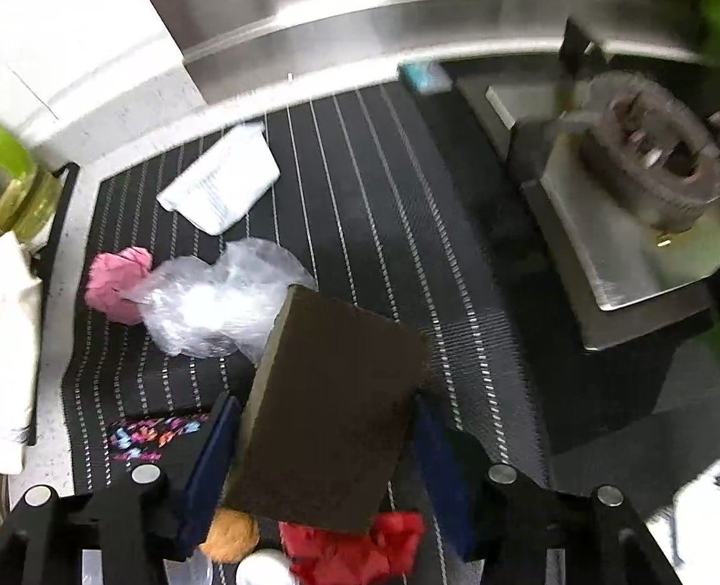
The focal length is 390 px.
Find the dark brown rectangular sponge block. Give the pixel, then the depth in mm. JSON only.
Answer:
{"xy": [330, 414], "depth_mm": 106}

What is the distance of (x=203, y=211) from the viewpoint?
0.721ft

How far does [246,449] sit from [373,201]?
0.18m

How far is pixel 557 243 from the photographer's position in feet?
0.66

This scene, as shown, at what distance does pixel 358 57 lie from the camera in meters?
0.31

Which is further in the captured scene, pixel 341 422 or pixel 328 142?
pixel 328 142

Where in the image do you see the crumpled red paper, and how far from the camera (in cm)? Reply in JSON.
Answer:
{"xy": [351, 551], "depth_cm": 12.7}

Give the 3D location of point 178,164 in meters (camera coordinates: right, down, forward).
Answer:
(-0.153, -0.113, 0.292)

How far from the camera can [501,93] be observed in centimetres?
25.6

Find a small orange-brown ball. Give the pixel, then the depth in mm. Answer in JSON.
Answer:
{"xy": [231, 535], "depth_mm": 160}

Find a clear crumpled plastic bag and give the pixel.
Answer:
[221,308]

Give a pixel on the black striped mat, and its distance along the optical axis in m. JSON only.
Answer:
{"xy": [383, 183], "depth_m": 0.247}

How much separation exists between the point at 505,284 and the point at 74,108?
1.348ft

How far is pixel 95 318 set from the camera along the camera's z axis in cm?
24.1

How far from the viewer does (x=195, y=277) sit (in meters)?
0.20

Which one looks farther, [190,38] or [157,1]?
[190,38]

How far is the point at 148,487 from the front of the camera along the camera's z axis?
64 mm

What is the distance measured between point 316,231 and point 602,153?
7.47 inches

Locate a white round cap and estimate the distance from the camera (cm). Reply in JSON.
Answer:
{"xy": [265, 579], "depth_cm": 15.3}

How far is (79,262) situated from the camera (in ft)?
0.88

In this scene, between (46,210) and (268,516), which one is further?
(46,210)

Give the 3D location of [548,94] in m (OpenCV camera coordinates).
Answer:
(0.154, -0.157, 0.250)

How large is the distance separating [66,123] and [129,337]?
251 mm
